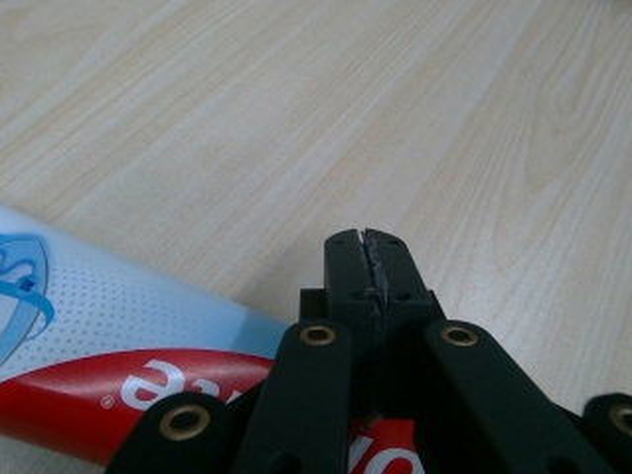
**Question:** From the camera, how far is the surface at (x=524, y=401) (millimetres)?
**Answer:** 55 millimetres.

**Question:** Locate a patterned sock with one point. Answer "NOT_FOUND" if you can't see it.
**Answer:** NOT_FOUND

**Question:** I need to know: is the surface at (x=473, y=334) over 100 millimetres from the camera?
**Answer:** Nope.

